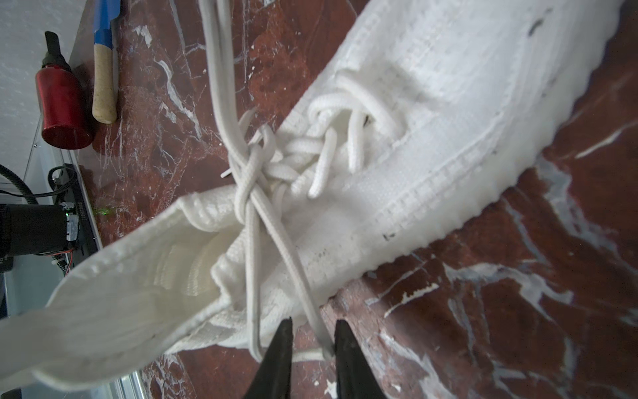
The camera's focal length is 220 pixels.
> If the camera fired its flash, would the red bottle at (65, 132) catch more of that light than the shoe?
no
> If you sort the red bottle at (65, 132) and the shoe by negative x ascending, which is at index 0, the shoe or the red bottle at (65, 132)?
the shoe
> Pushing the shoe from its right side in the image, would it travel toward the edge or the middle of the photo?
the middle
> Judging sizes from this photo as if everything were the same distance away, would you overestimate or underestimate the size of the red bottle at (65, 132) relative to the shoe?
underestimate
> If the image gets a direction arrow showing which way the gripper must move to reach the red bottle at (65, 132), does it point right or left?
left
